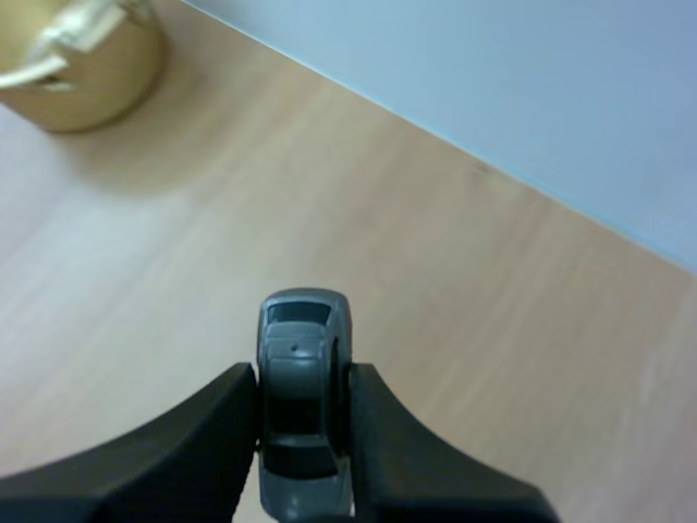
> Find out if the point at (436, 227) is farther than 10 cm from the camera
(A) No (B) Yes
B
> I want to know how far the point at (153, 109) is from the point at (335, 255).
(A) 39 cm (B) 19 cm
B
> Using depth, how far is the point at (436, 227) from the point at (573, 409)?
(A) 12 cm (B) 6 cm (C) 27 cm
A
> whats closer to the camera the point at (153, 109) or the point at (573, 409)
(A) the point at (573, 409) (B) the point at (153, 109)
A
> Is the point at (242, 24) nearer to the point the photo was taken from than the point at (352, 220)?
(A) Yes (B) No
B
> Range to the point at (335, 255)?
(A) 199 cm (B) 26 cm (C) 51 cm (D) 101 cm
B
